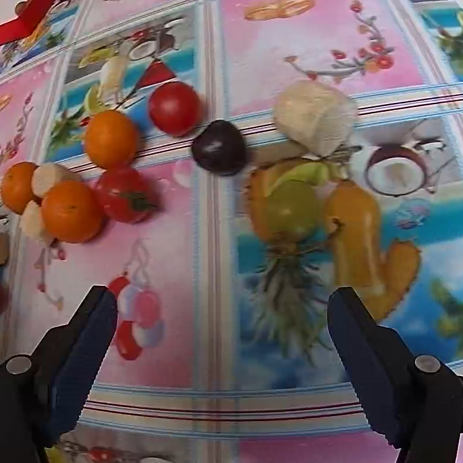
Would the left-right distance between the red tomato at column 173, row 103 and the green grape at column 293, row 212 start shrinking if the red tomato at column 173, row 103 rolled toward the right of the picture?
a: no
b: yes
b
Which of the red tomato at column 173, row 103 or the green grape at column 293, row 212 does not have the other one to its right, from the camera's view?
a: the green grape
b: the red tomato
a
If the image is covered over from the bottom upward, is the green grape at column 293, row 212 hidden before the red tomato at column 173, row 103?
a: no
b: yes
b
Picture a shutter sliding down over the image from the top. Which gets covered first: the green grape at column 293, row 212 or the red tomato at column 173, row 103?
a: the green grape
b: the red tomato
b
